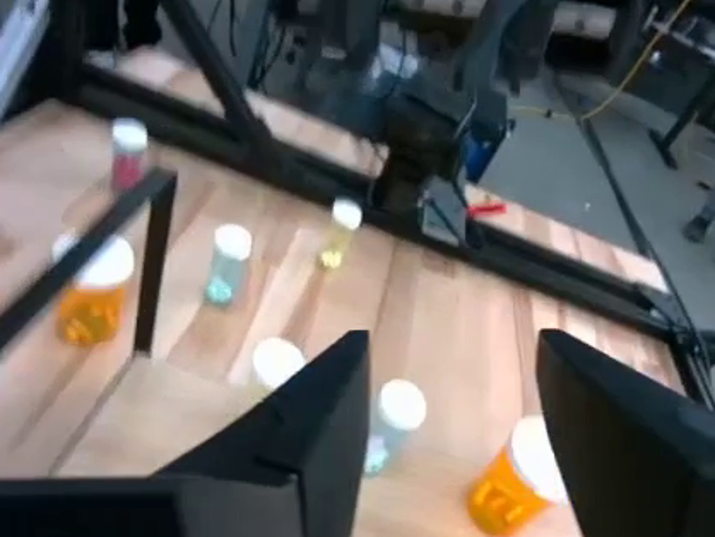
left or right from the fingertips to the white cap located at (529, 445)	Right
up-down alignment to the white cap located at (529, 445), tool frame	0.144 metres down
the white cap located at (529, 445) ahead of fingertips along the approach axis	0.155 metres
